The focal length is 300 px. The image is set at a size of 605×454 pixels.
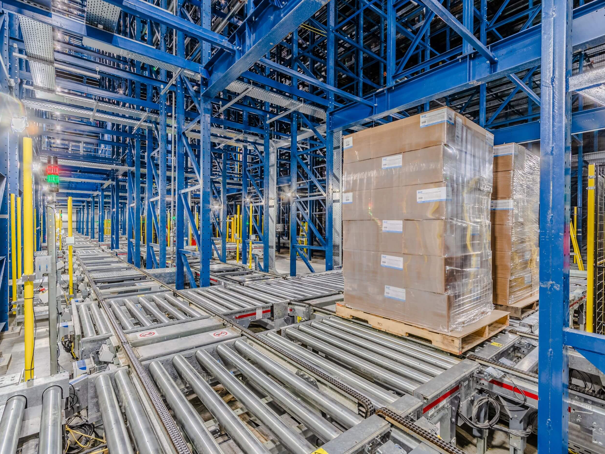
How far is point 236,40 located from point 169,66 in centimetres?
152

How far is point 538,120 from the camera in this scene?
6.68 m

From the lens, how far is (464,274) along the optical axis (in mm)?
2655

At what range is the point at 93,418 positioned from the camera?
2.01 metres

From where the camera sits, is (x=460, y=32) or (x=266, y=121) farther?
(x=266, y=121)

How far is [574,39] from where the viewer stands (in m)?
3.62

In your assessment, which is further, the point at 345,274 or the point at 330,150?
the point at 330,150

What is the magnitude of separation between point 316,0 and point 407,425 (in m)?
3.13

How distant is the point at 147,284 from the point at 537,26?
6.55 metres

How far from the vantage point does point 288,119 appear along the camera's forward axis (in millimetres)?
8866

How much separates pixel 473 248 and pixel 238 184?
14.5 meters

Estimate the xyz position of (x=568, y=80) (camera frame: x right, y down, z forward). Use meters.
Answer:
(1.29, -0.71, 1.45)

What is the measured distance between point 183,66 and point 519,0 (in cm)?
1119

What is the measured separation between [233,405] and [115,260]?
8.32m

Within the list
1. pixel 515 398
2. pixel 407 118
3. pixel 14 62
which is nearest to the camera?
pixel 515 398

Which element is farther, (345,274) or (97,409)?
(345,274)

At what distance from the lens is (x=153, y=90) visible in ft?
26.5

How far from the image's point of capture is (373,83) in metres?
9.20

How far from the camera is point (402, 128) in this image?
9.05 feet

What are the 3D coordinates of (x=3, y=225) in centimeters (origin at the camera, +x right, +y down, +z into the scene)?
(-475, -2, 490)

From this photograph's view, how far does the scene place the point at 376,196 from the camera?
2982mm

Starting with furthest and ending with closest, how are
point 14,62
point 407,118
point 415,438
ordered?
point 14,62, point 407,118, point 415,438

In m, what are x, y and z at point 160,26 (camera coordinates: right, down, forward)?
(-3.43, -4.85, 7.42)
